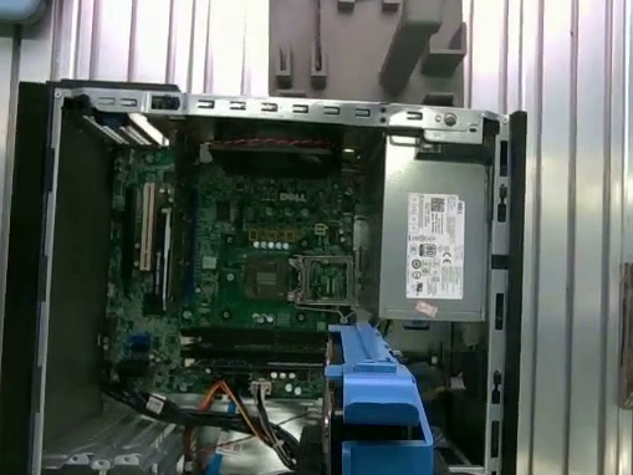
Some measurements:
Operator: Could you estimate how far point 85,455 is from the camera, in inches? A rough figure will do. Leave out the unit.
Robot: 14
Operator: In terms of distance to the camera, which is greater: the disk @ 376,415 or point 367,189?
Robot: point 367,189
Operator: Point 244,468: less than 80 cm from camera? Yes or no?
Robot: Yes
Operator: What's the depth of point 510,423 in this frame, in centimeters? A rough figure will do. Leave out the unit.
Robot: 34
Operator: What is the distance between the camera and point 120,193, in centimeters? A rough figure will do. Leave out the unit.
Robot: 50
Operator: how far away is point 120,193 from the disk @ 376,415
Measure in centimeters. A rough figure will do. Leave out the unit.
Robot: 45
